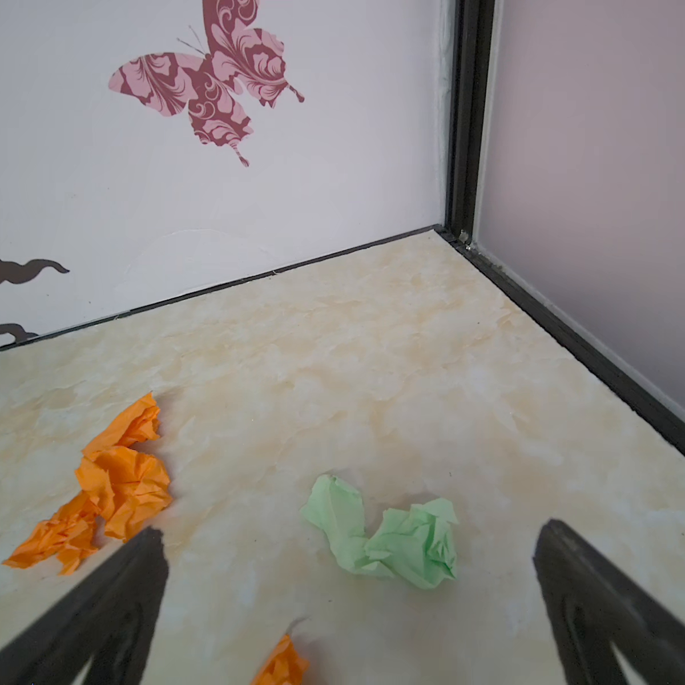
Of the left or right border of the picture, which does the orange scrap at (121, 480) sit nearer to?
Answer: Left
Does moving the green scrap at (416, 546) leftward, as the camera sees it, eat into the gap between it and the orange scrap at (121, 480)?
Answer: Yes
